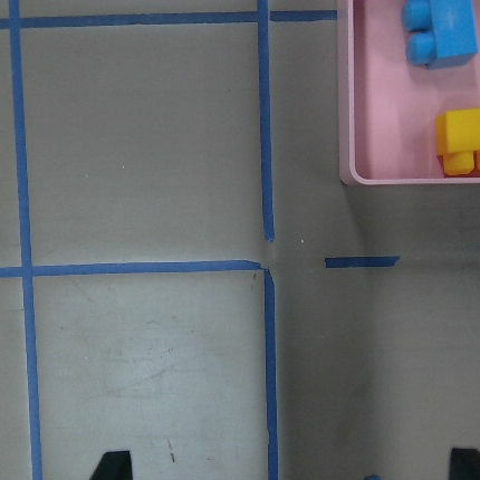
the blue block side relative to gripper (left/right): right
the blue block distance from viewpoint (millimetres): 465
